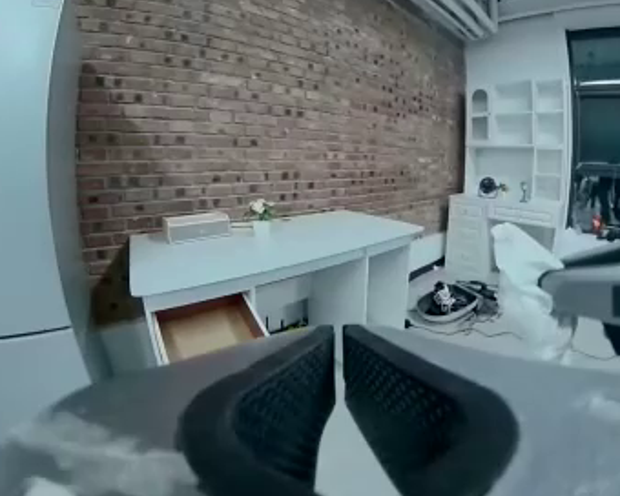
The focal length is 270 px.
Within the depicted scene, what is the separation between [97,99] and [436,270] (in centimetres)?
276.7

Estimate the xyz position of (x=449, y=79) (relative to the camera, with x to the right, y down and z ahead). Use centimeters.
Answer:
(141.1, -164.8, 220.1)

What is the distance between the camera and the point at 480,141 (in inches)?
90.14

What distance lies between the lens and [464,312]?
1648 mm

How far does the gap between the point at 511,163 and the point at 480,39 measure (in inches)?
58.52

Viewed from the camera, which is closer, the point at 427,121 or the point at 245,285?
the point at 245,285

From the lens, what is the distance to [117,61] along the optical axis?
82.2 centimetres

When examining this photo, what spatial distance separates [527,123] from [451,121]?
2.472 feet

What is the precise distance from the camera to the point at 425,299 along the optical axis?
6.047 feet

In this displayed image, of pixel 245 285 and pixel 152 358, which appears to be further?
pixel 152 358

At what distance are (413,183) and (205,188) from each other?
1655mm

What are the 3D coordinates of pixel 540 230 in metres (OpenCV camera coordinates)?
(2.086, -0.062, 2.047)

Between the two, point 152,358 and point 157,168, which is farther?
point 152,358

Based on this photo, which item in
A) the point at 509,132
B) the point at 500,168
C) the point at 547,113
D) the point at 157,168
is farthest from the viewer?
the point at 500,168

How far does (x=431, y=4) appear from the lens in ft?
5.308

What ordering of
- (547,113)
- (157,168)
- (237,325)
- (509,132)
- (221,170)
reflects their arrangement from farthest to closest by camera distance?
(509,132) → (547,113) → (221,170) → (157,168) → (237,325)

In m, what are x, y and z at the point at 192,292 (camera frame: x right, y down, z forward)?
(-0.316, 0.127, 0.732)

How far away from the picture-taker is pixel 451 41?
212.2cm

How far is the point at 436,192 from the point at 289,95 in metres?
1.744

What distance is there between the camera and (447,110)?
2269mm

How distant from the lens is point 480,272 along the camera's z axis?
2.287 metres

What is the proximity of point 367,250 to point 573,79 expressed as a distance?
294.3 cm

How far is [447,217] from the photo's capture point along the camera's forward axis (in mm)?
2643
